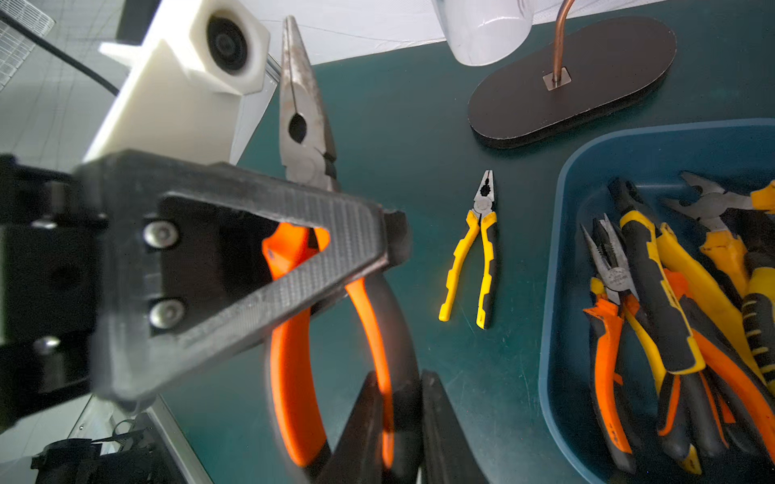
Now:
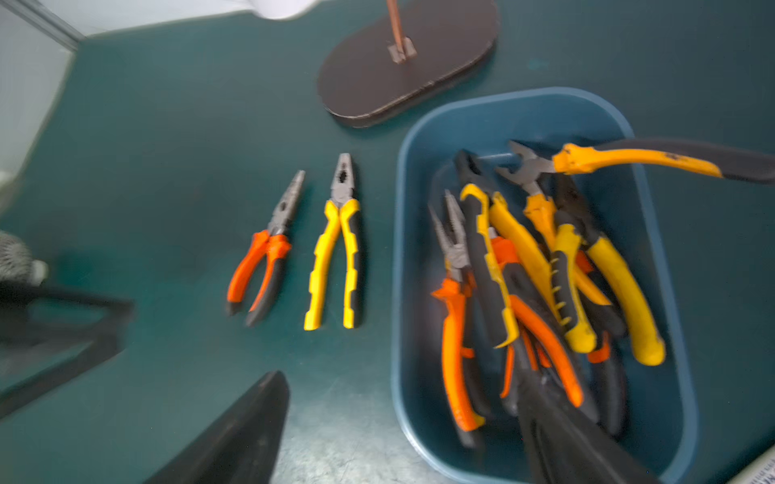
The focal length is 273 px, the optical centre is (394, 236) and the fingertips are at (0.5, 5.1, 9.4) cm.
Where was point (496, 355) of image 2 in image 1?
[645, 393]
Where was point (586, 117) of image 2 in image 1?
out of view
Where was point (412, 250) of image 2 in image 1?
[559, 266]
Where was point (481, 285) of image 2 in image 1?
[654, 309]
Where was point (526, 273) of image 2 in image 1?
[703, 312]
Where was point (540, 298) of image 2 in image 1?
[724, 340]
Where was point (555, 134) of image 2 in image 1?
[749, 169]
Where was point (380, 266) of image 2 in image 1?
[513, 277]
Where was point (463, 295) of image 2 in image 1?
[621, 318]
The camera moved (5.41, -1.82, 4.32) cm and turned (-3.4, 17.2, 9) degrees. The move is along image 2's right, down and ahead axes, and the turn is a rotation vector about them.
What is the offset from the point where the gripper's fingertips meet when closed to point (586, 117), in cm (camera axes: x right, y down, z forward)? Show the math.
Same point in image 1: out of view, so can't triangulate
Estimated depth ≈ 22.4 cm
Right of the camera ≈ 15.8 cm
Down from the camera ≈ -9.1 cm
Offset = (right, down, depth) - fingertips = (15.8, -9.1, 22.4) - (0.5, 5.1, 9.4) = (15.3, -14.2, 13.0) cm
If I closed now, would that point be between the fingertips? no
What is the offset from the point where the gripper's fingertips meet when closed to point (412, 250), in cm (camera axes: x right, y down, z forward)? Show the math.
Same point in image 1: (559, 266)
Lens distortion: small
With the camera's turn undone = (559, 266) rotated by (3.4, -17.2, -9) degrees = (463, 230)
Disparity in x = 463 - 412 = 51 px
Pixels from centre = 463 - 394 = 69 px
Depth = (focal length * move right - pixels from centre * move ahead) / disparity = (273 * 5.41 - 69 * 4.32) / 51 = (1476.93 - 298.08) / 51 = 1178.85 / 51 = 23.1 cm
Right of the camera = (x - centre x) * depth / focal length = (412 - 394) * 23.1 / 273 = 1.5 cm
Down from the camera = (y - centre y) * depth / focal length = (250 - 236) * 23.1 / 273 = 1.2 cm
Offset = (right, down, depth) - fingertips = (1.5, 1.2, 23.1) - (0.5, 5.1, 9.4) = (1.0, -3.9, 13.7) cm
If I closed now, would that point be between the fingertips? no
